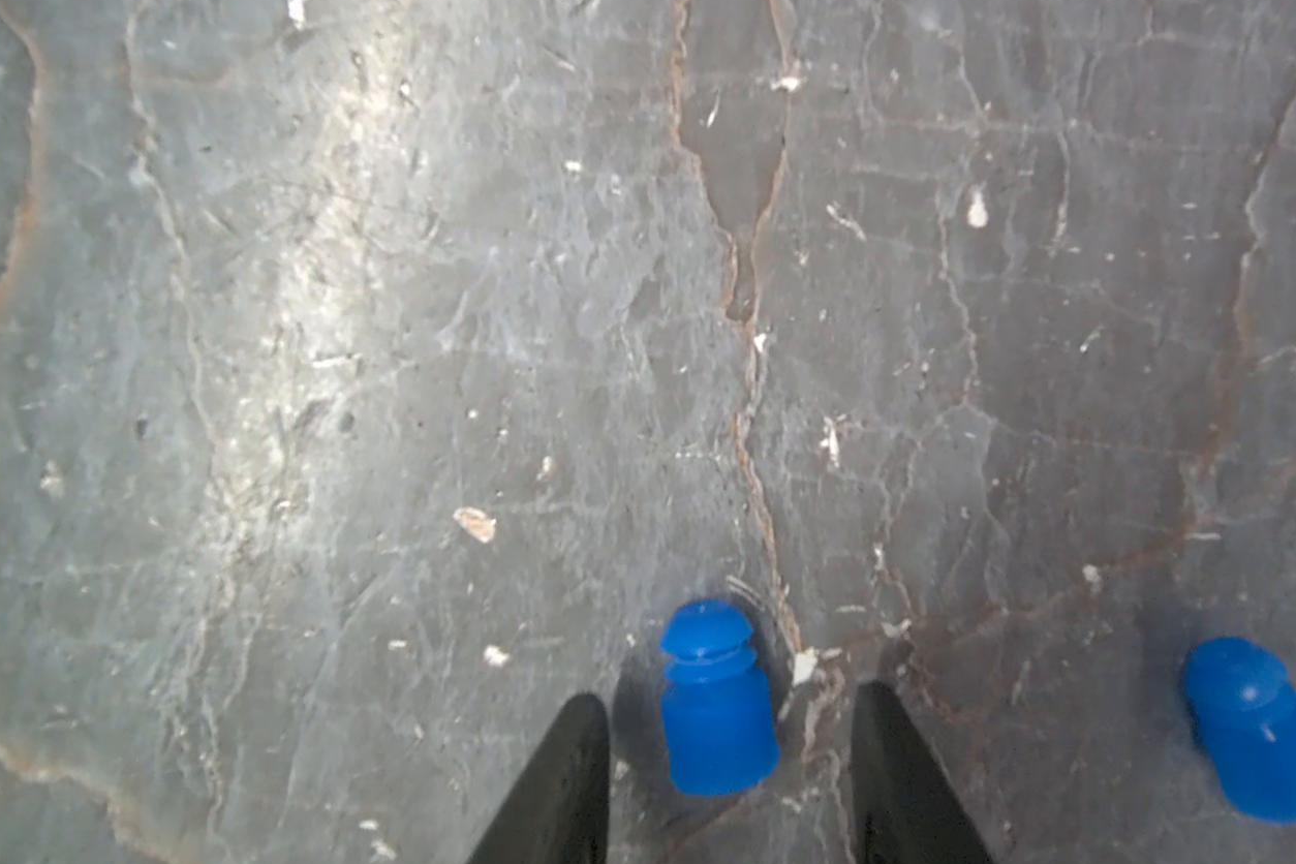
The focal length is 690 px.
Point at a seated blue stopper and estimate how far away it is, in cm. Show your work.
Pixel: (717, 715)
Edges: (662, 704), (769, 689)
Size in the image = √((769 − 662)² + (704 − 689)²) = 108 px
Physical size ≈ 1.5 cm
Distance from the camera = focal length × physical size / size in the image = 690 × 1.5 / 108 = 9.6 cm
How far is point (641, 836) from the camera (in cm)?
10.9
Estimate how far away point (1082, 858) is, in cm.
11.5
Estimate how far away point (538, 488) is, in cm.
10.5
